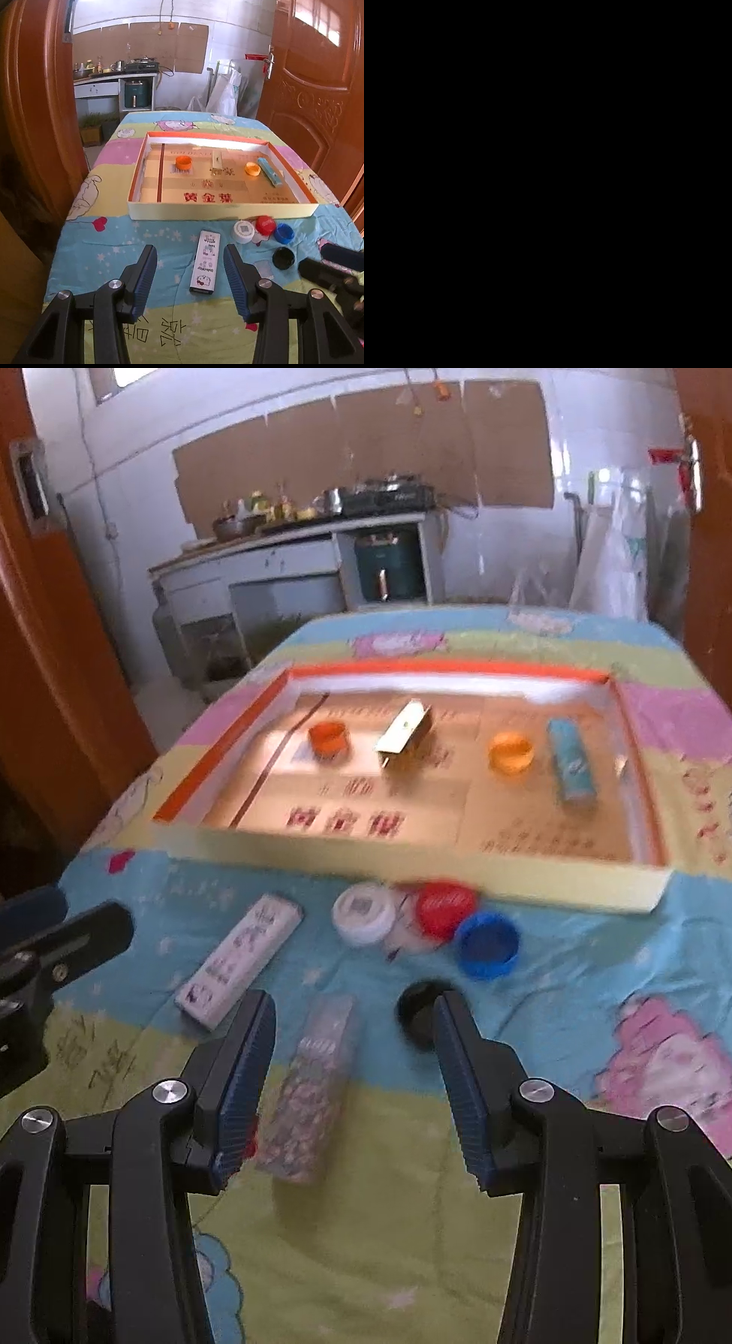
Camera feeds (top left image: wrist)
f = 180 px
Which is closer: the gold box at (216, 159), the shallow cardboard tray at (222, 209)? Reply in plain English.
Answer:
Weighing the gold box at (216, 159) against the shallow cardboard tray at (222, 209) for camera distance, the nearer is the shallow cardboard tray.
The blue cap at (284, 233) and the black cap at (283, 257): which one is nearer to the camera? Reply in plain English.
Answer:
The nearer to the camera, of the blue cap at (284, 233) and the black cap at (283, 257), is the black cap.
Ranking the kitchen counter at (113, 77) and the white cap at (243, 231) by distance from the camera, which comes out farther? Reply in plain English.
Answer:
Of the kitchen counter at (113, 77) and the white cap at (243, 231), the one with the larger depth is the kitchen counter.
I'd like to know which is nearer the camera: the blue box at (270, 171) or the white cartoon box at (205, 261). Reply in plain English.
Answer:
Of the white cartoon box at (205, 261) and the blue box at (270, 171), the one nearer the lens is the white cartoon box.
